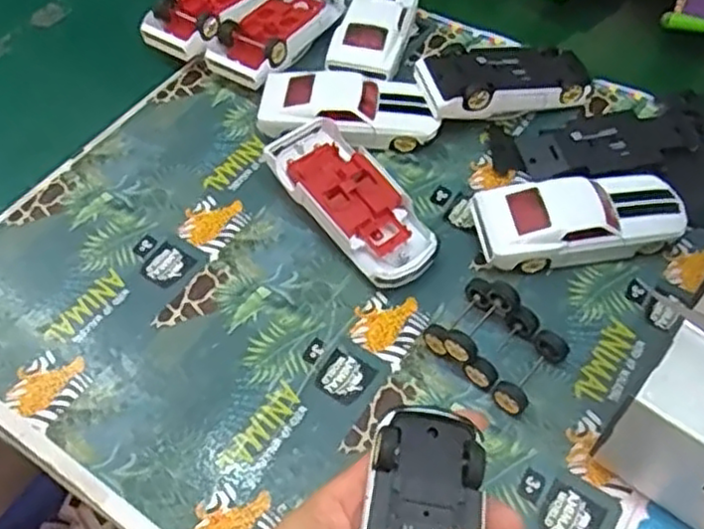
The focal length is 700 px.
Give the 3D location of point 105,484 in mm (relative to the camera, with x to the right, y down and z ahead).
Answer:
(-132, 118, 375)

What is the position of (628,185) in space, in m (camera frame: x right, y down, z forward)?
(0.180, -0.051, 0.454)

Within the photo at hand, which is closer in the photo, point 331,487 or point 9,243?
point 331,487

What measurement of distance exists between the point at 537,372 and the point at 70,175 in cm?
35.2

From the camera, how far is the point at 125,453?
383mm

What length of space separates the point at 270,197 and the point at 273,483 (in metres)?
0.200

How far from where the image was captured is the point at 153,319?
0.431 meters

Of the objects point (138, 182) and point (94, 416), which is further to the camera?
point (138, 182)

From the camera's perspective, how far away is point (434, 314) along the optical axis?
430 millimetres

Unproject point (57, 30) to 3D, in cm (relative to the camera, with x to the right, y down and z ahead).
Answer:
(-25.5, -20.3, 60.5)

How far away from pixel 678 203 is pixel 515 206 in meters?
0.106

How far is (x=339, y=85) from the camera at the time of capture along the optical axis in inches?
19.71

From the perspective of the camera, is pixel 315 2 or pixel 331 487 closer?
pixel 331 487

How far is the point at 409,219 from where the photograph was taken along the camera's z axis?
0.450 meters

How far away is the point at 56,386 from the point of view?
0.408m

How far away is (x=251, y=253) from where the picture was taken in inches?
18.08

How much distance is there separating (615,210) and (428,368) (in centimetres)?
15.8

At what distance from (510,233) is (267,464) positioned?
0.649 feet

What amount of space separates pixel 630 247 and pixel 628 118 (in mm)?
120

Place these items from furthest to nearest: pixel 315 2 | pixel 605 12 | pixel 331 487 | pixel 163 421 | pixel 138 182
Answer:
pixel 605 12 → pixel 315 2 → pixel 138 182 → pixel 163 421 → pixel 331 487

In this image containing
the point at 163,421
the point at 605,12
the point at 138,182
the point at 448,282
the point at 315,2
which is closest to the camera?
the point at 163,421

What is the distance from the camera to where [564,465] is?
37.4 centimetres

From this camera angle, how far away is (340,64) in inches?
20.79
